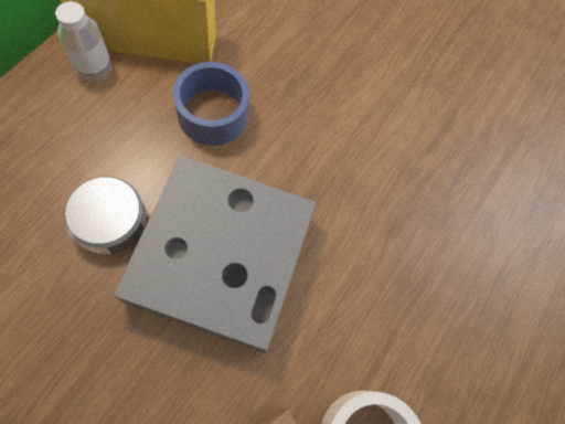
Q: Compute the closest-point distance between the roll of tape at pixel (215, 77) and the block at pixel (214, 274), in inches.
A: 1.8
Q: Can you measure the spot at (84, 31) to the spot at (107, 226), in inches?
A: 9.1
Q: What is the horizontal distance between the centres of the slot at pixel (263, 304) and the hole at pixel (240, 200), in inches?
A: 4.7
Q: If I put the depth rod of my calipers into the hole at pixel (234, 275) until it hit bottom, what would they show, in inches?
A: 1.7
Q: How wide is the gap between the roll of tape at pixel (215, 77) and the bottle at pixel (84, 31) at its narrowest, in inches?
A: 4.0
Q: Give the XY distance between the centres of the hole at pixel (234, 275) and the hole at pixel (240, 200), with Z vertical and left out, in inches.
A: 3.4
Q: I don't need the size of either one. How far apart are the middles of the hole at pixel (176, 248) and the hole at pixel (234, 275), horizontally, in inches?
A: 2.7
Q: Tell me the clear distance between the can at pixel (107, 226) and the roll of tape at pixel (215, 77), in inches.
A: 3.9
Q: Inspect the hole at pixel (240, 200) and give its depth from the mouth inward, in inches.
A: 0.8
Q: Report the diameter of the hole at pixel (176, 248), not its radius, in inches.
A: 0.9
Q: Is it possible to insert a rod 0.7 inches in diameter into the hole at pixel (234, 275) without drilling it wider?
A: yes
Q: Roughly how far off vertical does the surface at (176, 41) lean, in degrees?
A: 0
